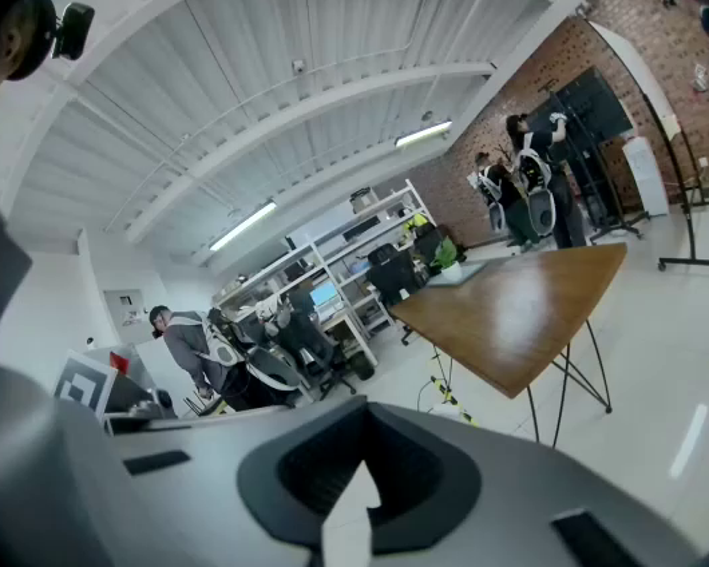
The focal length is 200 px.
Operator: How far into the scene is the surface at x=375, y=340, counting from the camera? (Unit: centimeters) Number only.
Robot: 299
Operator: Checking: how far is the surface at x=268, y=129 from my camera right now? (Unit: centimeters) Number only.
Robot: 168
Operator: What's the depth to the surface at x=510, y=273? (Unit: centimeters) Number only.
Robot: 66
Operator: What's the z-distance of the surface at x=268, y=197 from the camera? (Unit: centimeters) Number only.
Robot: 317
Operator: what is distance of the surface at x=442, y=147 to the camera
(Unit: centimeters) Number only.
Robot: 388
Operator: How far is the surface at x=539, y=388 from me, looking through this camera? (Unit: centimeters) Number only.
Robot: 78
